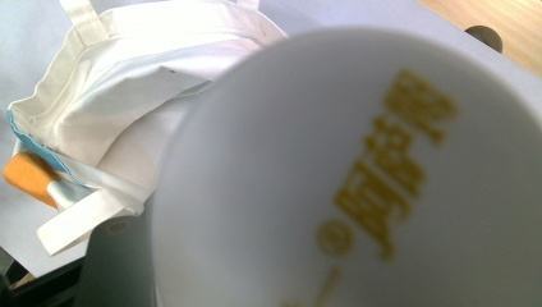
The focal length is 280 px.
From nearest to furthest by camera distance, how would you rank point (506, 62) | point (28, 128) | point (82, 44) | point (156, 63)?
point (156, 63), point (28, 128), point (82, 44), point (506, 62)

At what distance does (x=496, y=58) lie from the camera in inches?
11.74

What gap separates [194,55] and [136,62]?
0.179 feet

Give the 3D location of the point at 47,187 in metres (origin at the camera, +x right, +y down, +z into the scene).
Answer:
(-0.187, 0.029, 0.232)

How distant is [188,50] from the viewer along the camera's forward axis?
22.6 cm

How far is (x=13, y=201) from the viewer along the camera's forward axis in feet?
1.036

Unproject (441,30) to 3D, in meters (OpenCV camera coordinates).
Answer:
(0.189, -0.136, 0.304)

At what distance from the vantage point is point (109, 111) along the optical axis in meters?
0.263

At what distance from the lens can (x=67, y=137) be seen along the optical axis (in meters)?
0.253

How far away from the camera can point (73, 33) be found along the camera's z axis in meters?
0.264

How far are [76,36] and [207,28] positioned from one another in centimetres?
12.6

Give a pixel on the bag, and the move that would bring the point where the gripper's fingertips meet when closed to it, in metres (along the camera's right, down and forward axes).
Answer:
(120,109), offset (-0.154, -0.049, 0.155)

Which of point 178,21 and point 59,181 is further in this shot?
point 178,21

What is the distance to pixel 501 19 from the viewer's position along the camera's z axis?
315mm

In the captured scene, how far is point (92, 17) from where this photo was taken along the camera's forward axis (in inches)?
10.52

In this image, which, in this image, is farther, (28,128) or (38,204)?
(38,204)

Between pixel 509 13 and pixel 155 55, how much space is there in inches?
15.19

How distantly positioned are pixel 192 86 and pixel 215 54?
0.074m

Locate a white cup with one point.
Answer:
(357, 186)
